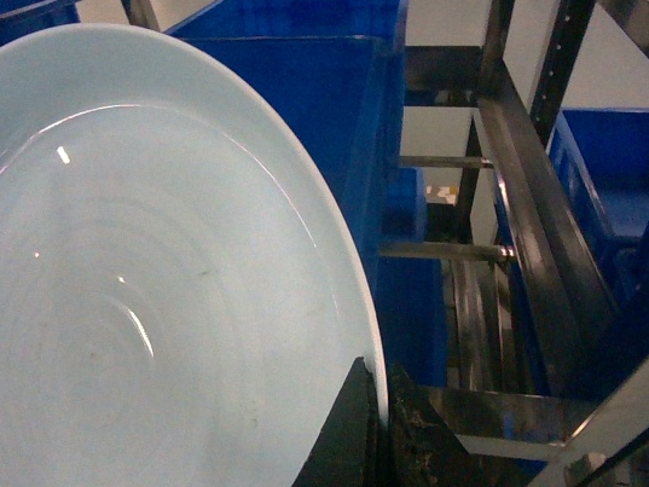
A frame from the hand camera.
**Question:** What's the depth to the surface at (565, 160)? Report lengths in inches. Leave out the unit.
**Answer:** 40.0

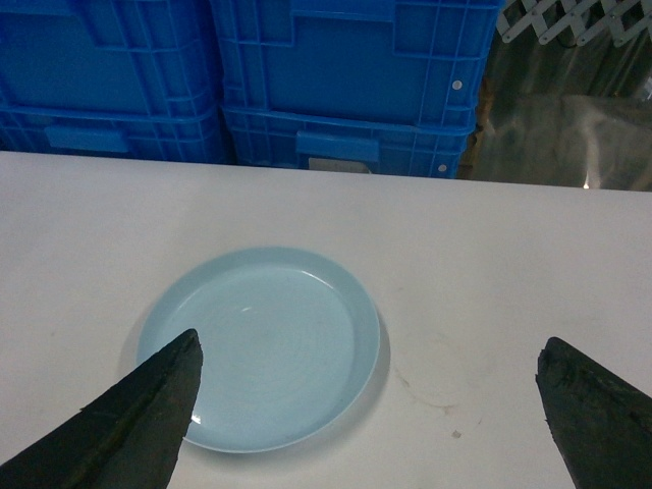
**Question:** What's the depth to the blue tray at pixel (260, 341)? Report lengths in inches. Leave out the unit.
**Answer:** 13.1

